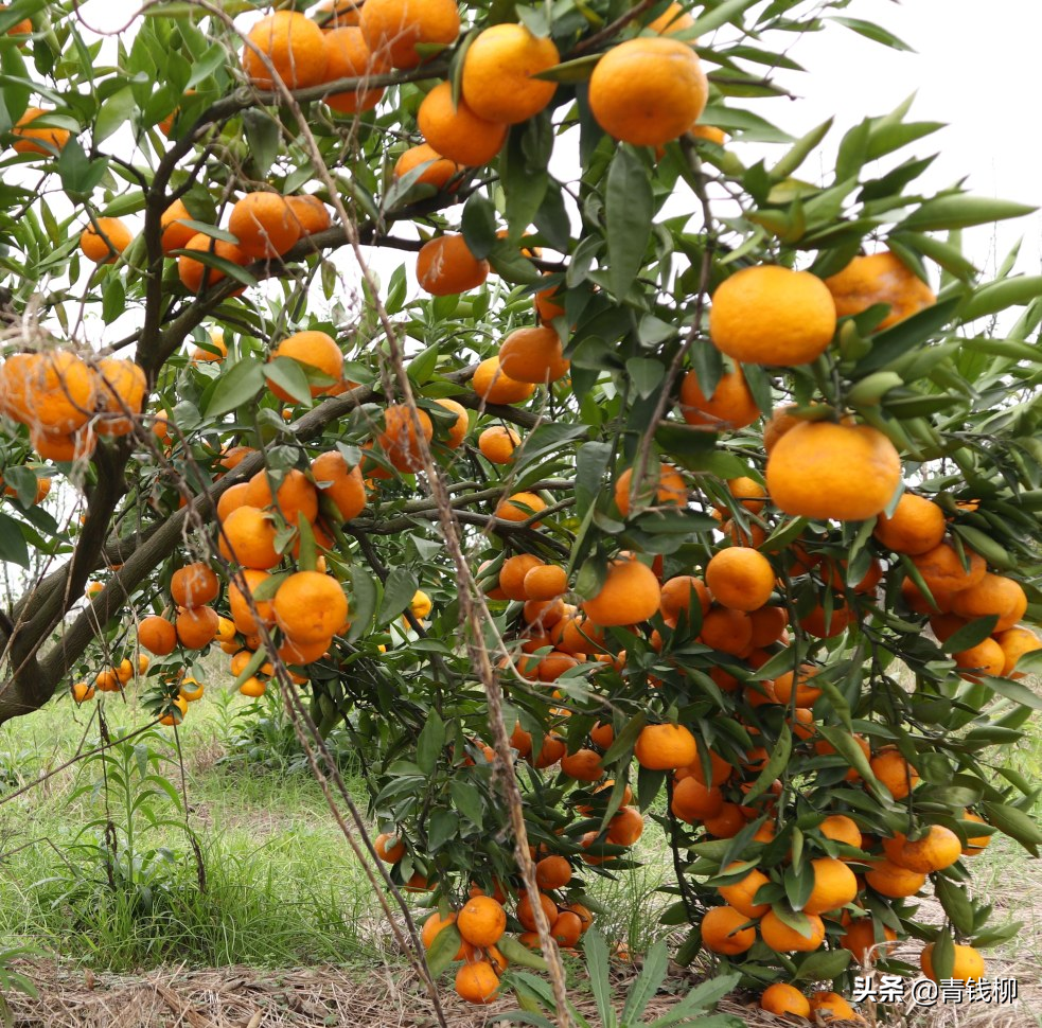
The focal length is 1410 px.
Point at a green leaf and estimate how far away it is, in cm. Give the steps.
Location: (627, 218)
Edges: (623, 299), (630, 147)
Apparent size = √((630 - 623)² + (299 - 147)²) = 152 px
True size ≈ 8.4 cm
Depth = focal length × true size / apparent size = 1410 × 8.4 / 152 = 77.9 cm
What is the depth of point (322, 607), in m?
0.870
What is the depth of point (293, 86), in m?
0.863
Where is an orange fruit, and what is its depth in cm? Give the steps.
Location: (833, 472)
Edges: (766, 472), (900, 472)
Apparent size = 900 - 766 = 134 px
True size ≈ 6.9 cm
Depth = focal length × true size / apparent size = 1410 × 6.9 / 134 = 72.6 cm
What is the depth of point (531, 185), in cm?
81.8
